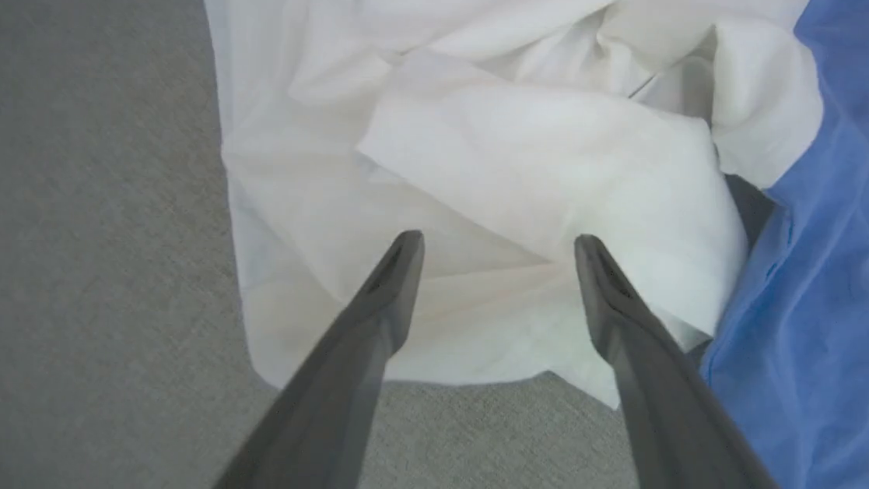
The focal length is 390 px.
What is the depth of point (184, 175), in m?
0.14
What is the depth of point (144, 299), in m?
0.14
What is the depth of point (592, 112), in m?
0.12
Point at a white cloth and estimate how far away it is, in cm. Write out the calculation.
Location: (479, 77)
Opposite edges: (226, 166), (787, 166)
Size in the image = 787 - 226 = 561 px
Real size: about 17.6 cm
Depth = focal length * real size / size in the image = 390 * 17.6 / 561 = 12.2 cm
